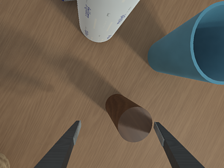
How big is the sideways gap from the hand to the cup, and which way?
11.6 cm right

wrist view, how much up or down to line the jaws with the cup?
7.8 cm up

Would the hand remain short of the cup following a 12 cm forward move along its axis?
No

